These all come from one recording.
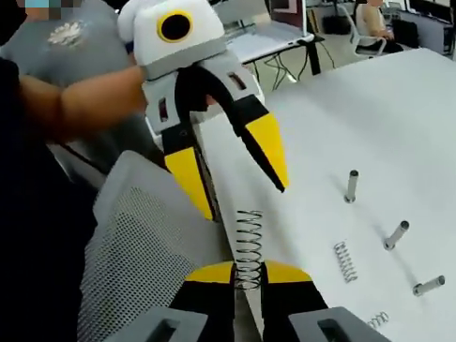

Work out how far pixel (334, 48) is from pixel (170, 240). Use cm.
about 385.8 cm
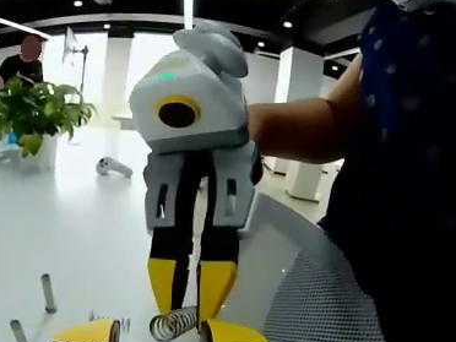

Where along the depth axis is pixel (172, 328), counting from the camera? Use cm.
about 11.8 cm
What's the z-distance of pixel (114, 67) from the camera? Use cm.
about 461.4 cm
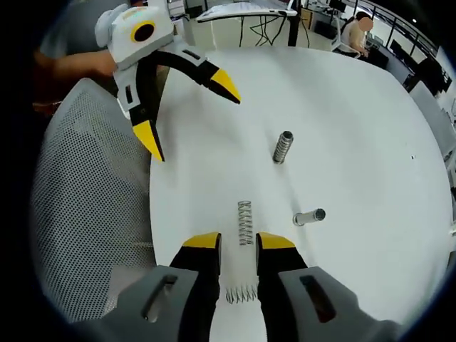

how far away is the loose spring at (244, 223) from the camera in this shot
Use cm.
about 16.7 cm
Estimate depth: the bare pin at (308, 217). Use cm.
about 12.8 cm
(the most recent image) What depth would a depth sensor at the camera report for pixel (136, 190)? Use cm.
about 20.3 cm
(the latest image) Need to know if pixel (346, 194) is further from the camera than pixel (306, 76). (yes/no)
no
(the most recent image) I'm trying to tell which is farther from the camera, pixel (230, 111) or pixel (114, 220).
pixel (230, 111)
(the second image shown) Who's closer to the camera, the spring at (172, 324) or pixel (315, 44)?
the spring at (172, 324)
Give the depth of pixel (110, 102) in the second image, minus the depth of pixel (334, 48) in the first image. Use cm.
196.5 cm
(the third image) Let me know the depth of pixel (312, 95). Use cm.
about 25.3 cm
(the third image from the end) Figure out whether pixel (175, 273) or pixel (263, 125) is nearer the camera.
pixel (263, 125)
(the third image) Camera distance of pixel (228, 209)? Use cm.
about 17.5 cm
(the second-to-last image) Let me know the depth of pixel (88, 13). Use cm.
about 391.4 cm
